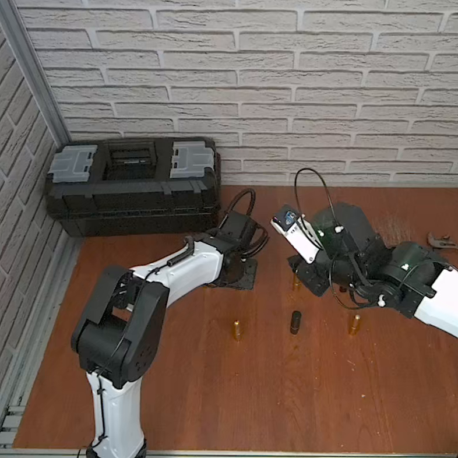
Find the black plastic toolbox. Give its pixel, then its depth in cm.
(138, 185), 98.2 cm
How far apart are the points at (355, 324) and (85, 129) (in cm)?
85.0
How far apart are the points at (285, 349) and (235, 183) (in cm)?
53.7
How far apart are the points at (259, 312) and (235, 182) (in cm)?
44.1
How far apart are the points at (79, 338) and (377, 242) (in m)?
0.397
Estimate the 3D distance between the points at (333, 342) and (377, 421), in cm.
17.6
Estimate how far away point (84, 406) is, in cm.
83.4
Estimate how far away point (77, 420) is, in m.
0.822
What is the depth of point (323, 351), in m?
0.920
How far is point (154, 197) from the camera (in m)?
0.993
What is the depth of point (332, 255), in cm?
55.6
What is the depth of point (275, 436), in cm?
81.2
